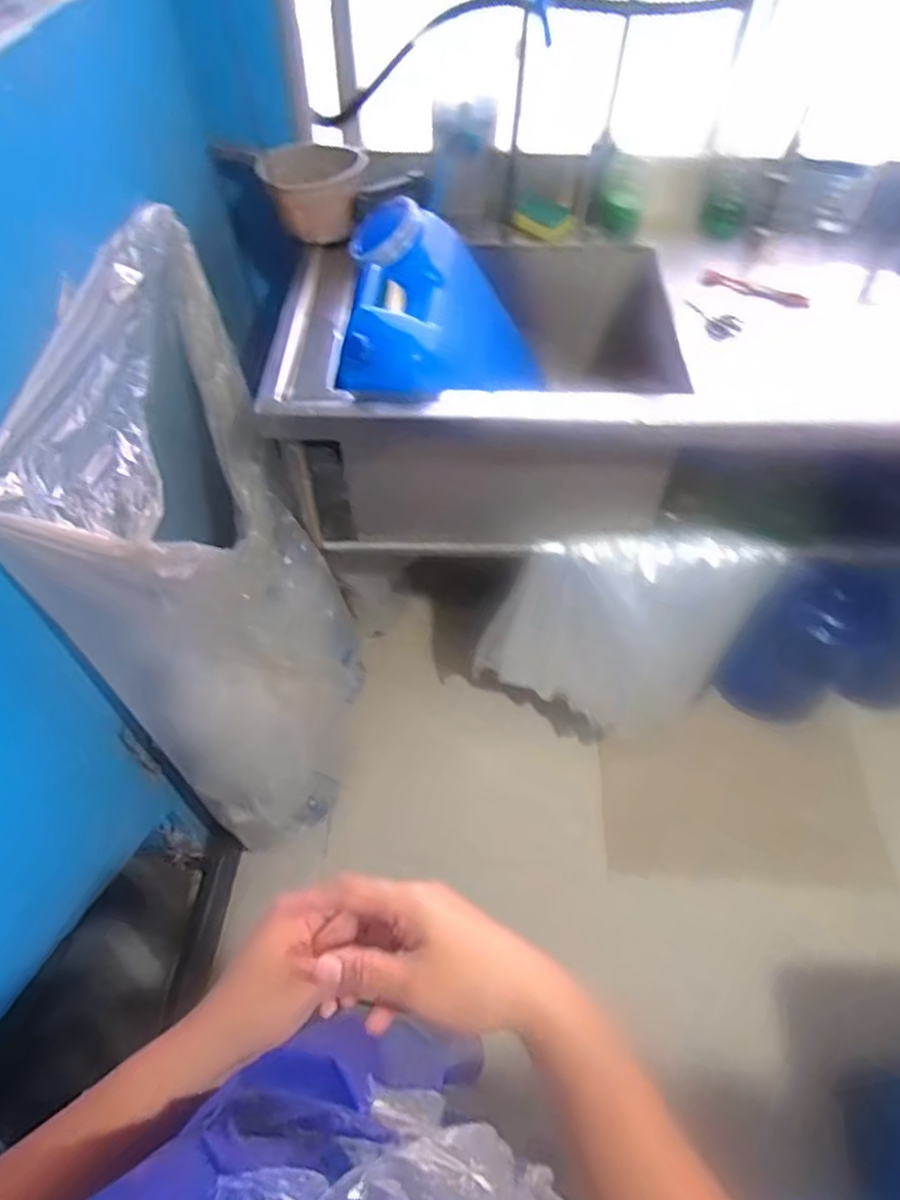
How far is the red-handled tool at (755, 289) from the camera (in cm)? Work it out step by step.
Edges: (701, 275), (809, 304)
True size parallel to the image plane ≈ 18.8 cm
Apparent size = √((809 - 701)² + (304 - 275)²) = 112 px
Focal length ≈ 670 px
Depth = focal length · true size / apparent size = 670 · 18.8 / 112 = 112.5 cm
